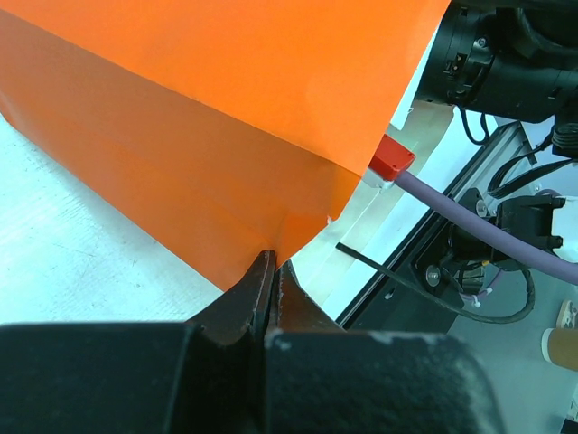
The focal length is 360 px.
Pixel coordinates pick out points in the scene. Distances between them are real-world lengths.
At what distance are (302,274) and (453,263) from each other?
0.26 m

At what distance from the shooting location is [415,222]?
0.50m

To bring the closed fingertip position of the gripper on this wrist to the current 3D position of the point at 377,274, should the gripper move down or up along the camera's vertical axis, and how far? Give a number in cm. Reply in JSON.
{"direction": "down", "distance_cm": 5.1}

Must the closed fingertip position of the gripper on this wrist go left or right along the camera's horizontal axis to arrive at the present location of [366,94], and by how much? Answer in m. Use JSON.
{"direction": "right", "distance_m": 0.030}

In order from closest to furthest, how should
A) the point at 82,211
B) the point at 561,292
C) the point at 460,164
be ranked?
the point at 82,211 → the point at 460,164 → the point at 561,292

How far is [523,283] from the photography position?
631 mm

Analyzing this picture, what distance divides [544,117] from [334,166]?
0.558 ft

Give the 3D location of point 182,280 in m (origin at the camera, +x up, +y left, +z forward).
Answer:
(-0.055, 0.096, 0.326)

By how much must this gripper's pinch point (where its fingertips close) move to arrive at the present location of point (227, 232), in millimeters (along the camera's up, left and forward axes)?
(12, 23, 15)

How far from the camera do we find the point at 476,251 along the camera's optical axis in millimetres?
490

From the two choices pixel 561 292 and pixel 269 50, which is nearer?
pixel 269 50

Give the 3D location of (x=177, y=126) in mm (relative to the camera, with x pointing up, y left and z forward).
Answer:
(40, 46, 149)

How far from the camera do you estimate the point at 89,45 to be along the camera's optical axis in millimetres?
164

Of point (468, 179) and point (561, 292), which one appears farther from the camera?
point (561, 292)

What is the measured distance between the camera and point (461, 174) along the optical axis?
56.6cm

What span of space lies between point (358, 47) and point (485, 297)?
22.33 inches

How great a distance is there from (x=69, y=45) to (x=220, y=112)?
0.10 meters

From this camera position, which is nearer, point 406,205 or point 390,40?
point 390,40

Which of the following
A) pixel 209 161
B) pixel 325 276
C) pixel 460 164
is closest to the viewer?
pixel 209 161

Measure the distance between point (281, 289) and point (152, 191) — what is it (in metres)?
0.12

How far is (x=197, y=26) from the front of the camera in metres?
0.14

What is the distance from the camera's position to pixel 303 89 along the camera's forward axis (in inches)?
4.68

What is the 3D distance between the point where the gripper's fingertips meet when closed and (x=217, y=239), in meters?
0.04

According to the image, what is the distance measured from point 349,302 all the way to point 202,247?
0.28 metres

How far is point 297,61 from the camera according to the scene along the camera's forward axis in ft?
0.40

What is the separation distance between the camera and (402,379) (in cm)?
3.0

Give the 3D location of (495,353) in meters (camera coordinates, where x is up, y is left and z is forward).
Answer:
(-0.216, -0.338, 0.570)
